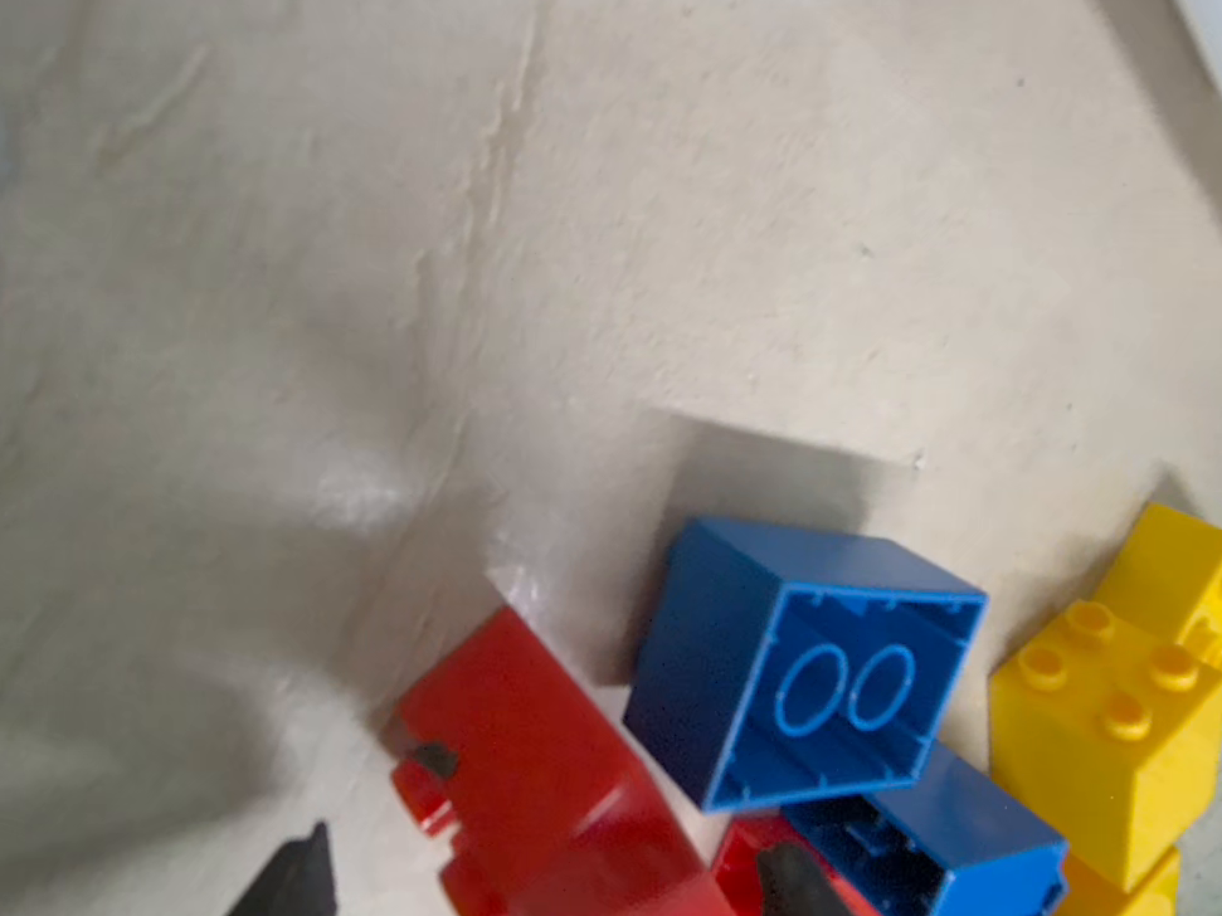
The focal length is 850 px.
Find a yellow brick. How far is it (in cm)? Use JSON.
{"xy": [1105, 698], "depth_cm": 17.2}
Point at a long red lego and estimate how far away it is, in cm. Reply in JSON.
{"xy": [577, 876], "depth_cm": 9.5}
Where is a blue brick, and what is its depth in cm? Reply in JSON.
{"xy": [811, 636], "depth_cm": 11.7}
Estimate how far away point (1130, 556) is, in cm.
19.9
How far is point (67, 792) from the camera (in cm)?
9.2
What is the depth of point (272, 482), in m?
0.09
